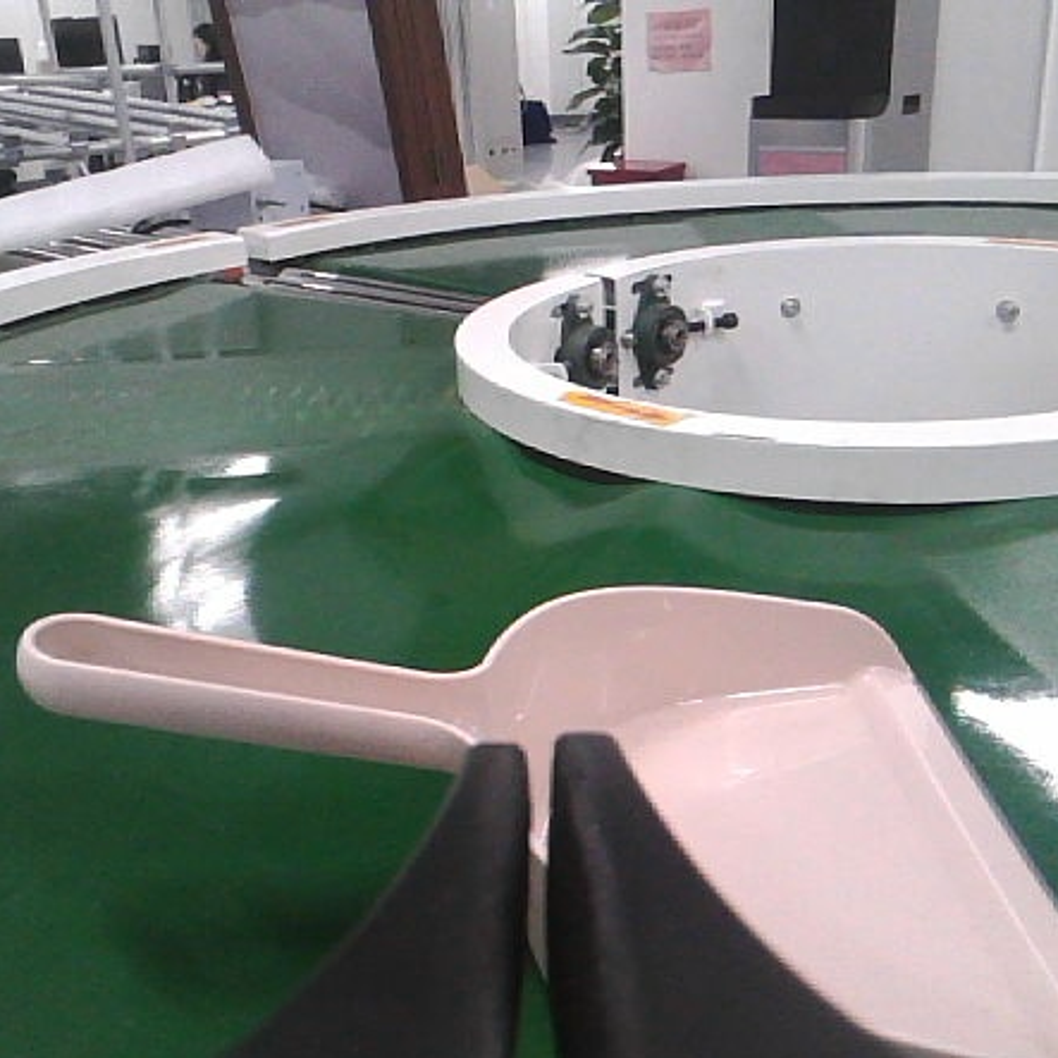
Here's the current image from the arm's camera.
Q: What's the overall length of the handle?
(A) 52.8 cm
(B) 25.7 cm
(C) 12.5 cm
(D) 108.4 cm
A: (C) 12.5 cm
Q: Find the distance between the handle and the camera.
(A) 17.3 cm
(B) 57.2 cm
(C) 31.4 cm
A: (C) 31.4 cm
Q: Would the handle go between two walls 4 cm apart?
(A) No
(B) Yes
A: (B) Yes
